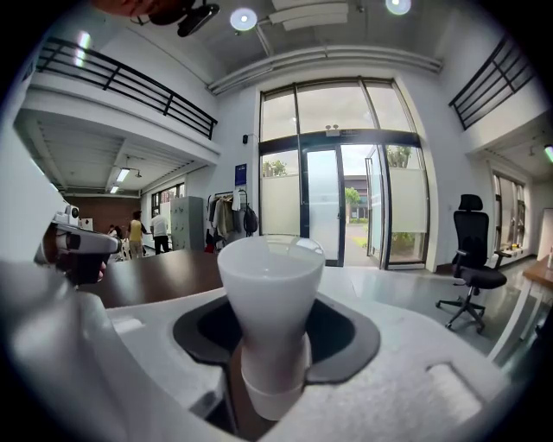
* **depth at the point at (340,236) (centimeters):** 230
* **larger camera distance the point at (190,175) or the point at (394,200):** point at (190,175)
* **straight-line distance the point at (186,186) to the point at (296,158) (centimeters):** 313
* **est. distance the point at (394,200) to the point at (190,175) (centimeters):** 485
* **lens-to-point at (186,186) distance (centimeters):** 324
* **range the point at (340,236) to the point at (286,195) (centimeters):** 133
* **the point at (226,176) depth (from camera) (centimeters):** 272
